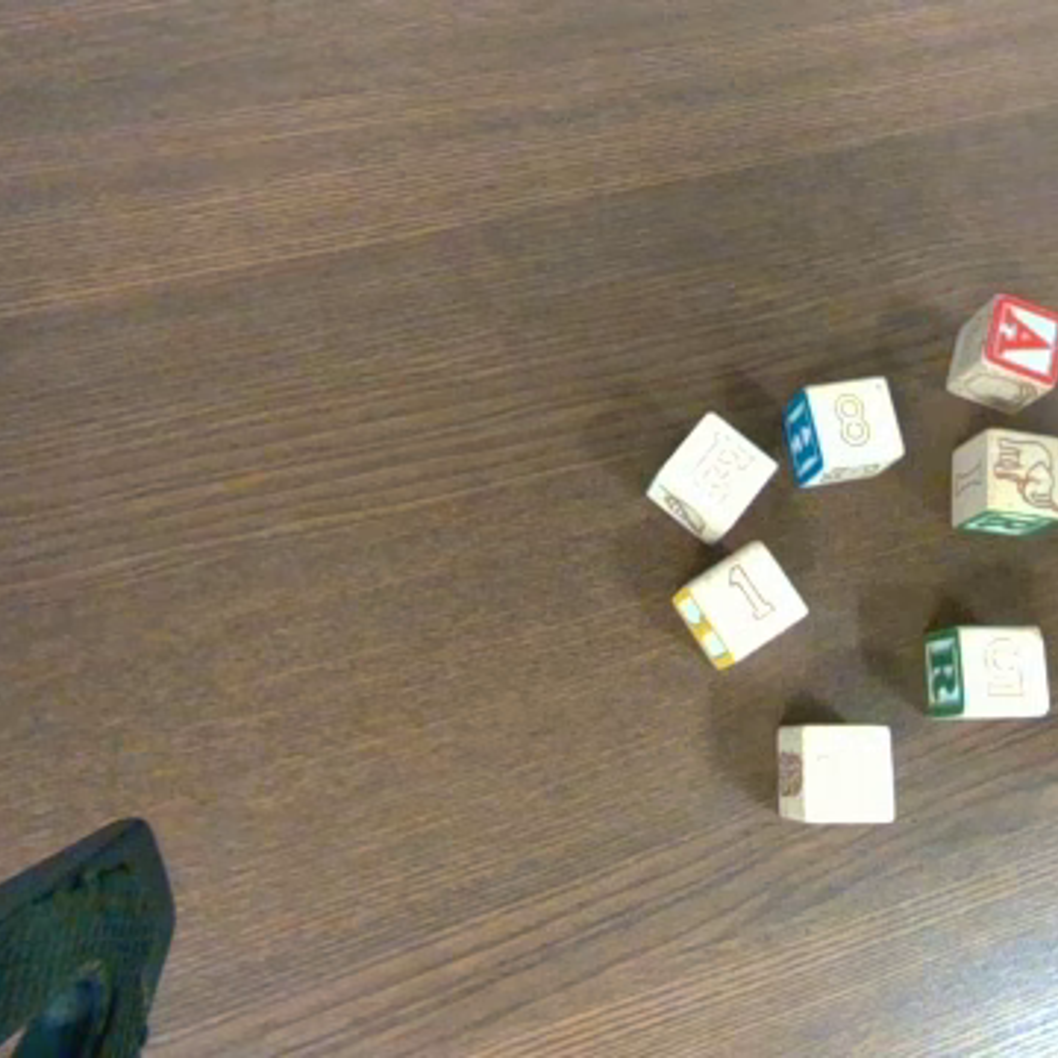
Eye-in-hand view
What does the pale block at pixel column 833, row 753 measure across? 3.6 cm
